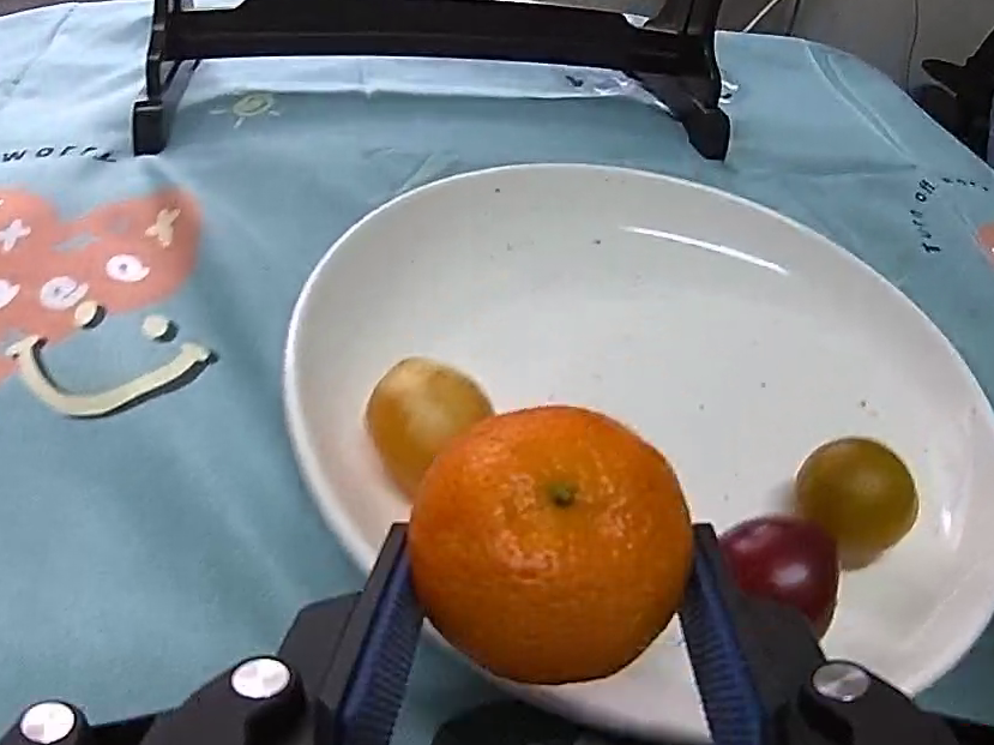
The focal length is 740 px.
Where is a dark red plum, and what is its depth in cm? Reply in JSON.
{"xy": [783, 566], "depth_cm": 17.5}
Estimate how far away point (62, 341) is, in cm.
22.9
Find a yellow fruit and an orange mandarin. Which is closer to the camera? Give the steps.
Yellow fruit: at (423, 410), depth ≈ 19.6 cm
Orange mandarin: at (552, 546), depth ≈ 9.7 cm
Depths: 9.7 < 19.6
Closer: orange mandarin
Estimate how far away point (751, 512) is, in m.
0.23
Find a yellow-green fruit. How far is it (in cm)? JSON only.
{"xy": [857, 494], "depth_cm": 20.6}
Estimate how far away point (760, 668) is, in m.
0.08
